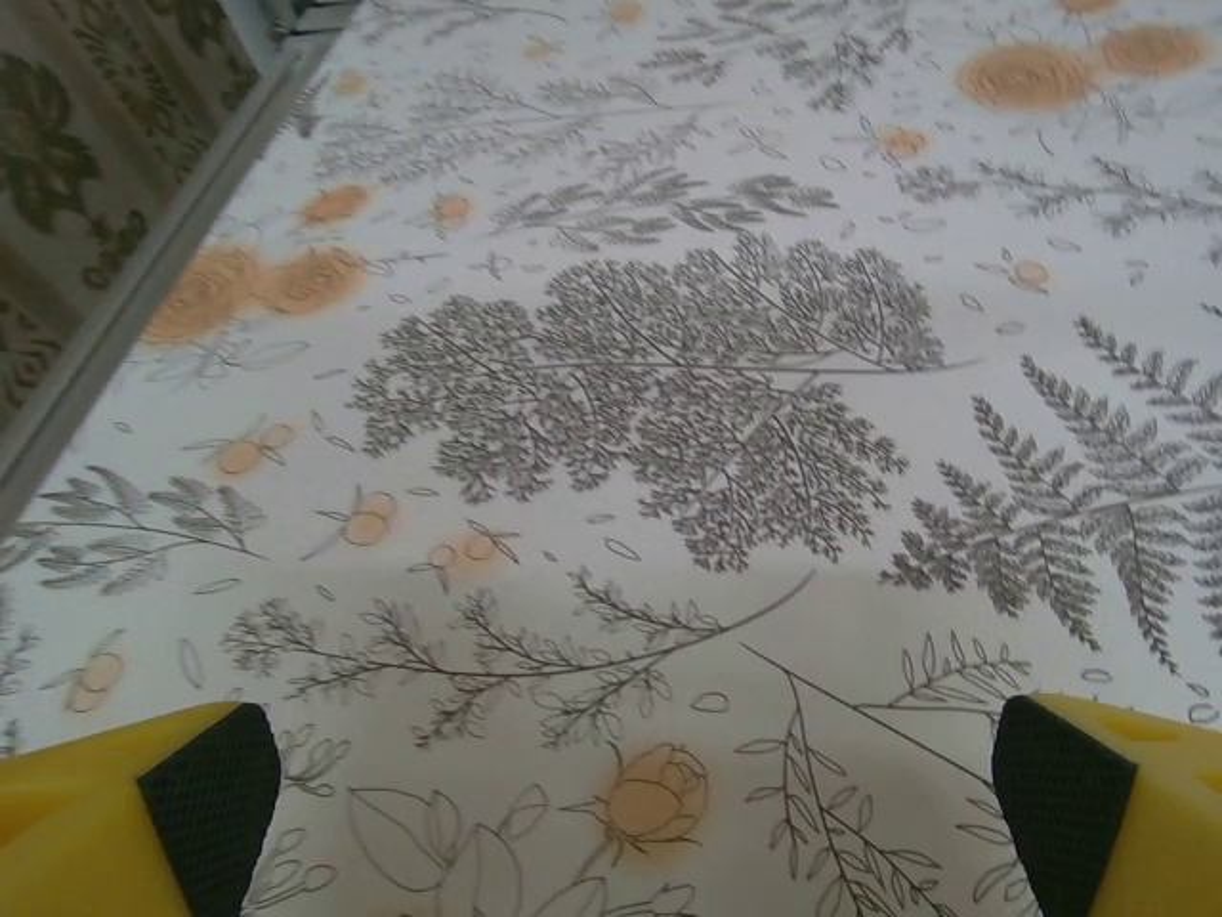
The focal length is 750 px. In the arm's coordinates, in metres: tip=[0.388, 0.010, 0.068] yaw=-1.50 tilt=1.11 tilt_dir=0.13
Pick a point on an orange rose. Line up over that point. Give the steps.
Orange rose: at (653, 793)
Where the gripper would land: (668, 820)
Gap right in the image ≈ -0.003 m
Gap up in the image ≈ 0.004 m
Image right, in the arm's axes = (cos(yaw), sin(yaw)) = (cos(-1.50), sin(-1.50)) = (0.071, -0.997)
Image up, in the arm's axes = (-sin(yaw), cos(yaw)) = (0.997, 0.071)
Move = gap right × image right + gap up × image up = -0.003 × (0.071, -0.997) + 0.004 × (0.997, 0.071) = (0.004, 0.003) m
Target = tip + move = (0.388, 0.010) + (0.004, 0.003) = (0.392, 0.013) m
Distance to move = √(0.004² + 0.003²) = 0.005 m
Lined up before the move (within 0.02 m)? 0.005 < 0.02, so yes
